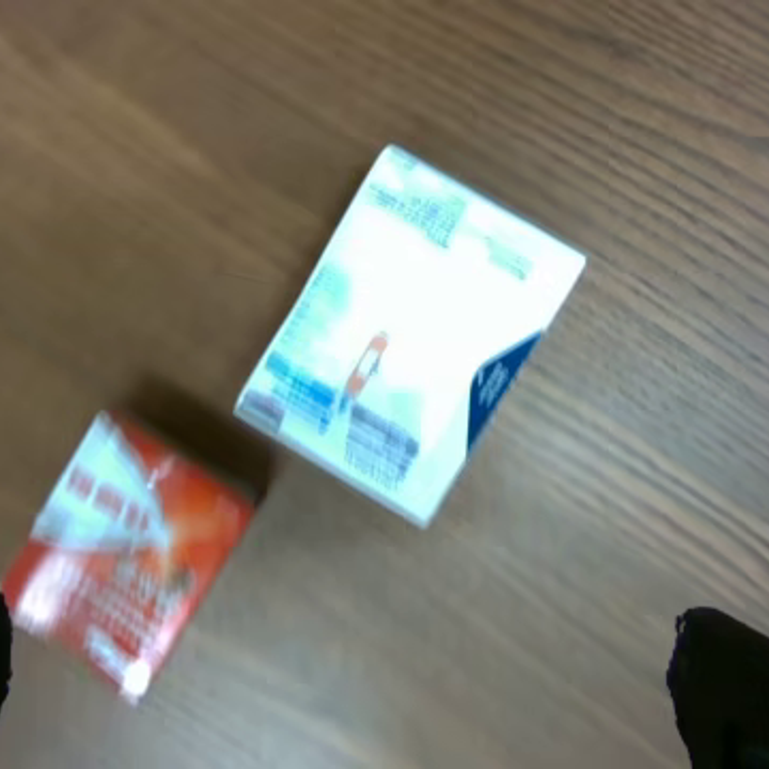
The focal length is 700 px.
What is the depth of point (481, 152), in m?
0.270
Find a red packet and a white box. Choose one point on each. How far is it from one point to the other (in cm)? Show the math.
Red packet: at (144, 520), depth ≈ 26.0 cm
White box: at (443, 280), depth ≈ 23.9 cm
Offset in the image plane ≈ 13.9 cm
Depth offset = 26.0 − 23.9 = 2.1 cm
Total distance = √(offset in the image plane² + depth offset²) = √(13.9² + 2.1²) = 14.1 cm
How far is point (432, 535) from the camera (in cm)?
27.9
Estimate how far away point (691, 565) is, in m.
0.269
